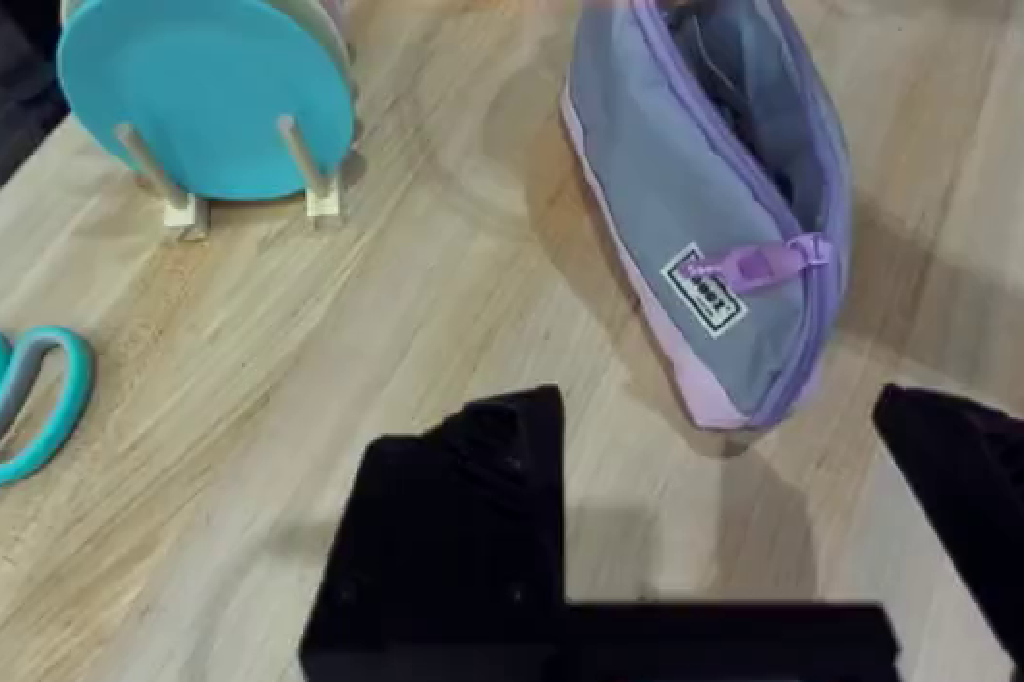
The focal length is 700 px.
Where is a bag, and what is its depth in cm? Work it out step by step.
Location: (696, 107)
Edges: (615, 240), (843, 144)
Size in the image = √((843 - 615)² + (240 - 144)²) = 247 px
True size ≈ 10.5 cm
Distance = focal length × true size / size in the image = 700 × 10.5 / 247 = 29.8 cm
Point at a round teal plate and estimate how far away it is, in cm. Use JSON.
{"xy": [194, 68], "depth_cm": 29.0}
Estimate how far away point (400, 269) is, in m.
0.359
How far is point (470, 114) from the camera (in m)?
0.393
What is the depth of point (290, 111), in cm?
31.3
